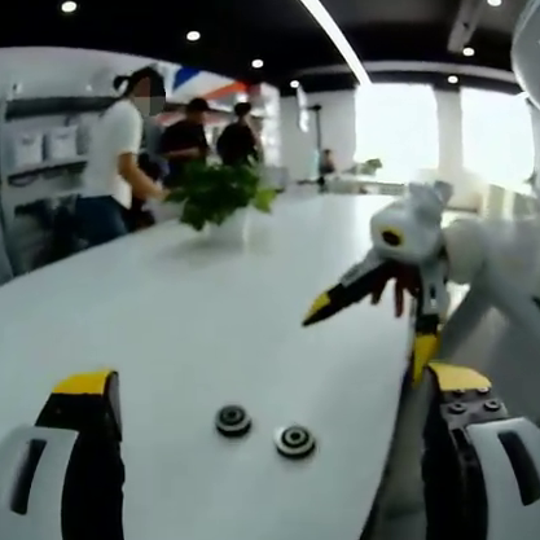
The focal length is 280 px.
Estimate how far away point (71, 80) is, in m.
1.843
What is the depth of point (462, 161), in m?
3.754
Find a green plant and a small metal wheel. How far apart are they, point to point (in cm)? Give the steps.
Green plant: pixel (211, 192), depth ≈ 84.1 cm
Small metal wheel: pixel (295, 440), depth ≈ 23.3 cm
Offset in the image plane ≈ 41.8 cm
Depth offset = 84.1 - 23.3 = 60.8 cm
Straight-line distance = √(offset in the image plane² + depth offset²) = √(41.8² + 60.8²) = 73.8 cm
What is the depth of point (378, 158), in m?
3.782
